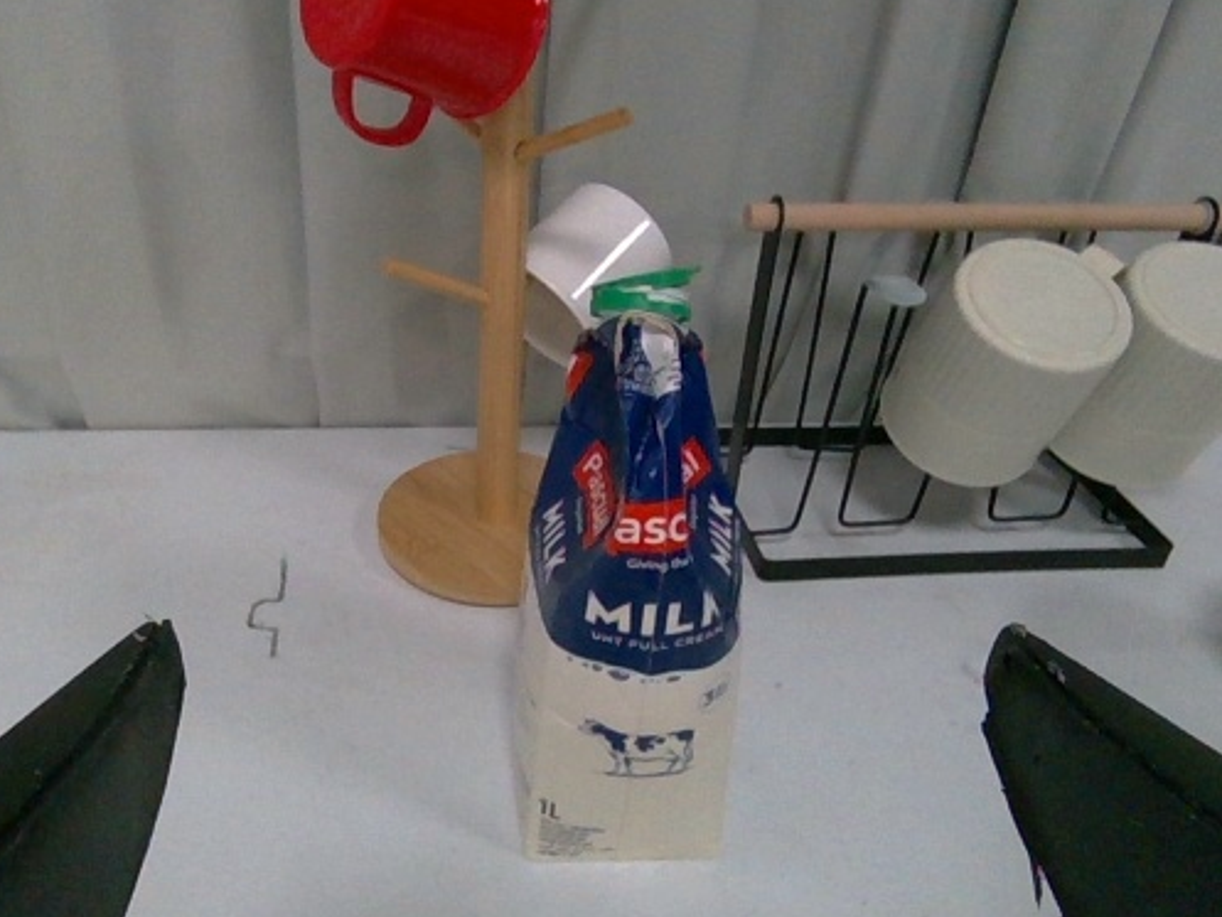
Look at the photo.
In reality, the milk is 67 mm wide.
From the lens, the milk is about 280 mm away.
